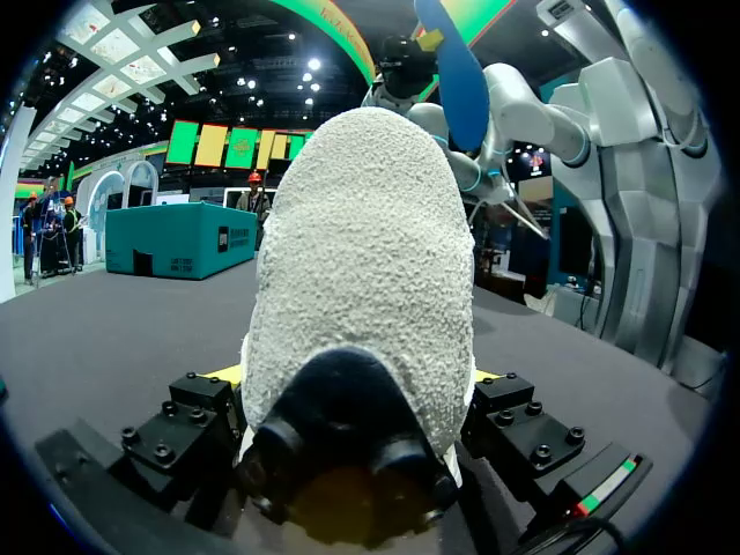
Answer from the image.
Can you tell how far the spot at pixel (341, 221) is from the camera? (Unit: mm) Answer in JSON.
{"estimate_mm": 61}
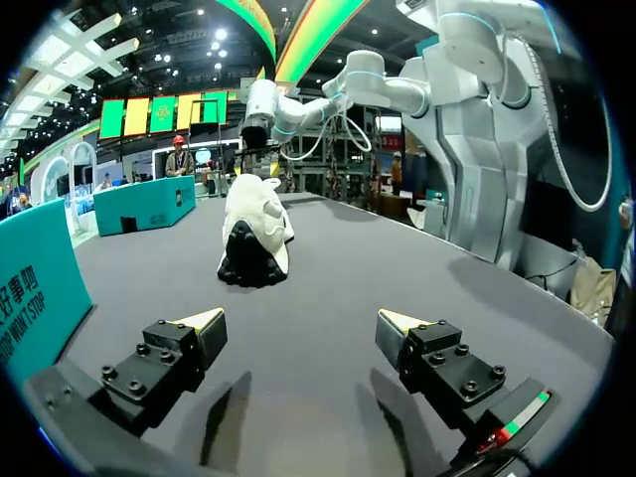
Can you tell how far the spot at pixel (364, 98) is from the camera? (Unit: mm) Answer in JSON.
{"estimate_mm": 538}
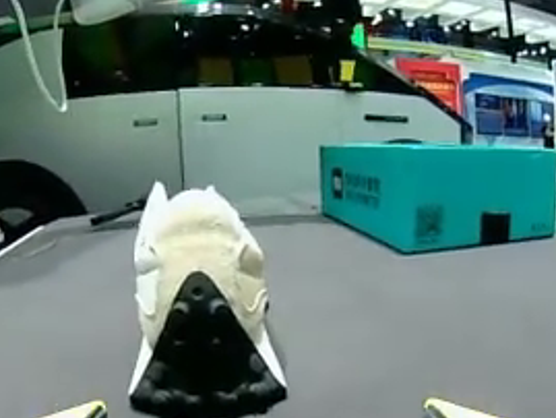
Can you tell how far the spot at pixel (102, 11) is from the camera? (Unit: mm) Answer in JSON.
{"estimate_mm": 767}
